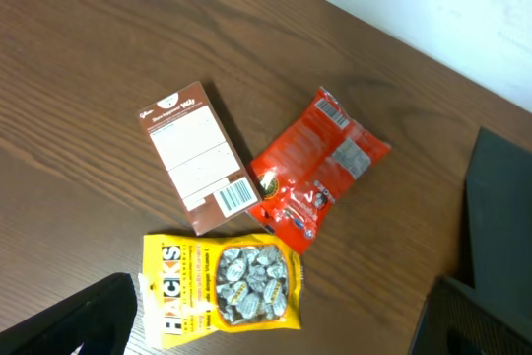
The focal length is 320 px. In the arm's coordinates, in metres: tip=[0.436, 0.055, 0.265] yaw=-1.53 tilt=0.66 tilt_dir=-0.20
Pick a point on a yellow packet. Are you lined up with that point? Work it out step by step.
Yellow packet: at (221, 282)
Where the gripper would land if lowered straight down: (235, 250)
Error right in the picture ≈ -0.014 m
Error up in the picture ≈ -0.033 m
Picture right, in the arm's axes = (cos(yaw), sin(yaw)) = (cos(-1.53), sin(-1.53)) = (0.041, -0.999)
Picture up, in the arm's axes = (-sin(yaw), cos(yaw)) = (0.999, 0.041)
Move = error right × picture right + error up × picture up = -0.014 × (0.041, -0.999) + (-0.033) × (0.999, 0.041) = (-0.034, 0.013) m
New position = tip + move = (0.436, 0.055) + (-0.034, 0.013) = (0.402, 0.068) m
Distance to move = √((-0.034)² + 0.013²) = 0.036 m
Lined up (within 0.02 m)? 0.036 ≥ 0.02, so no
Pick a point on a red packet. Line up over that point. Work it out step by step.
Red packet: at (308, 168)
Where the gripper would land if lowered straight down: (235, 250)
Error right in the picture ≈ 0.077 m
Error up in the picture ≈ 0.089 m
Picture right, in the arm's axes = (cos(yaw), sin(yaw)) = (cos(-1.53), sin(-1.53)) = (0.041, -0.999)
Picture up, in the arm's axes = (-sin(yaw), cos(yaw)) = (0.999, 0.041)
Move = error right × picture right + error up × picture up = 0.077 × (0.041, -0.999) + 0.089 × (0.999, 0.041) = (0.092, -0.073) m
New position = tip + move = (0.436, 0.055) + (0.092, -0.073) = (0.528, -0.018) m
Distance to move = √(0.092² + (-0.073)²) = 0.117 m
Lined up already (within 0.02 m)? 0.117 ≥ 0.02, so no
